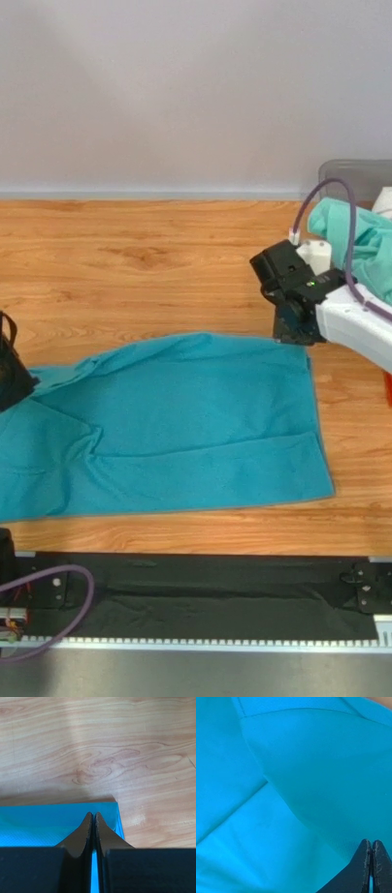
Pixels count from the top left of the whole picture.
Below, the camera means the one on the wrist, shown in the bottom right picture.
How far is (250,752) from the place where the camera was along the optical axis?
243 millimetres

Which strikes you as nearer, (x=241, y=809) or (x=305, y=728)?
(x=305, y=728)

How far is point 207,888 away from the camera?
0.26 m

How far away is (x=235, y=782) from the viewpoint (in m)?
0.25

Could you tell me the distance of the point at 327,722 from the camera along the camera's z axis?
0.735 feet

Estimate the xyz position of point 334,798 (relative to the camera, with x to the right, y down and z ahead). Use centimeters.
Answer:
(3.0, 0.2, 22.3)

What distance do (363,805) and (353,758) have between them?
0.04 meters

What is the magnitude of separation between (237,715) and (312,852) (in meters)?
0.12

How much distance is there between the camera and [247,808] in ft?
0.82

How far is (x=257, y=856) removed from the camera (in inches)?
10.07

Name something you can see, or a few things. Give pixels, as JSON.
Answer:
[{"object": "t-shirt", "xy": [372, 778]}]

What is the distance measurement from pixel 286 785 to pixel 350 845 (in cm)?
6.5

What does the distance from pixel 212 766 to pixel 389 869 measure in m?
0.18

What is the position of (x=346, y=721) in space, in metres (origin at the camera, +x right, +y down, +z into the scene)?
(0.040, -0.056, 0.224)

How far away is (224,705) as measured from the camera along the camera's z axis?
236mm

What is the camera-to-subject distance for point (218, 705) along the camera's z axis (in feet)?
0.77

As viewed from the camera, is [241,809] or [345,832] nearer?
[345,832]
